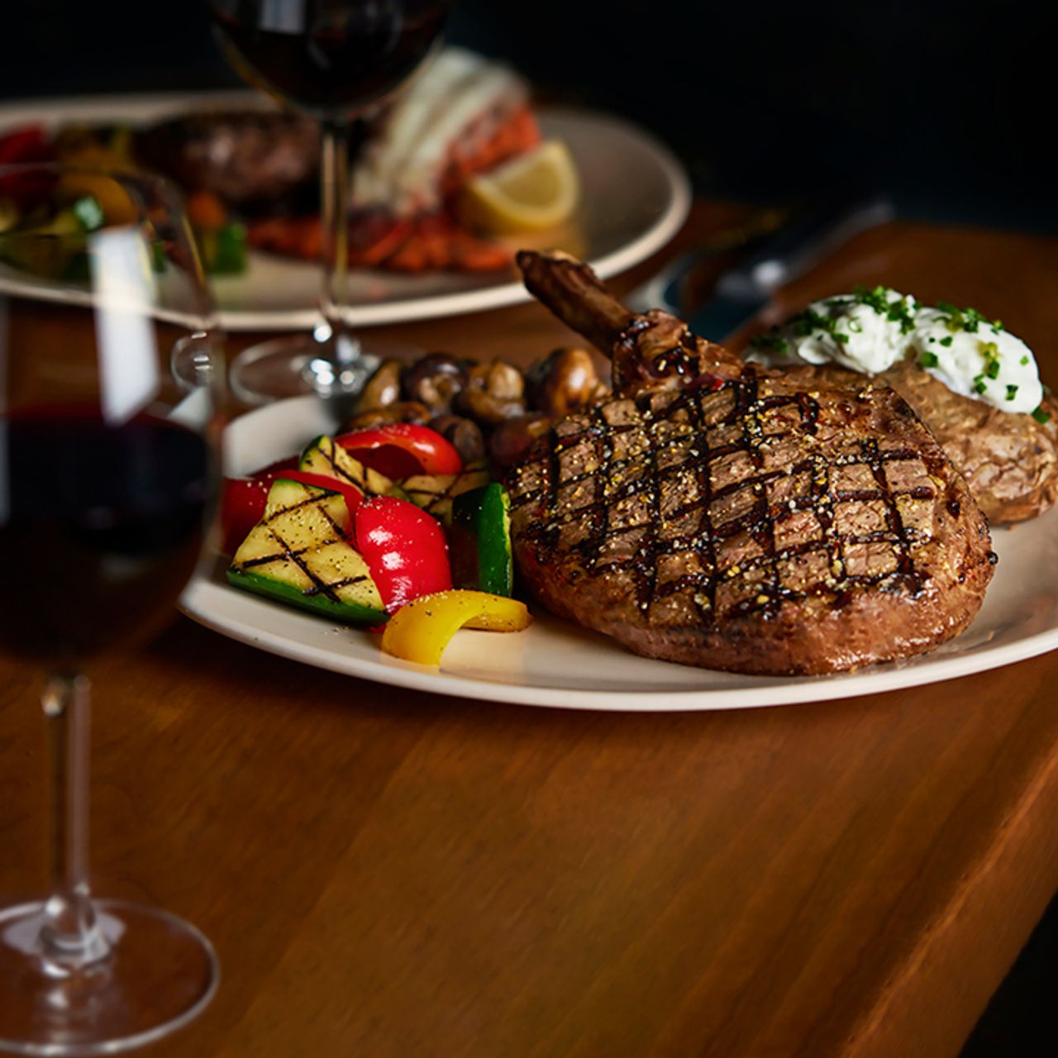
The physical width of the silver knife seen at (774, 265) comes out to 17 mm.
A gripper closing on the lemon wedge seen at (522, 193) needs an opening of about 33 mm.
Measured across, the grilled zucchini slice seen at (308, 556) comes to 44 mm.
The range from the camera to the grilled zucchini slice seen at (308, 556) is 649 mm.
The distance between the lens and the silver knife seen at (774, 265) is 932 mm.
Of the lemon wedge seen at (522, 193) and the grilled bone-in steak seen at (741, 507), the one nearer the lens is the grilled bone-in steak.
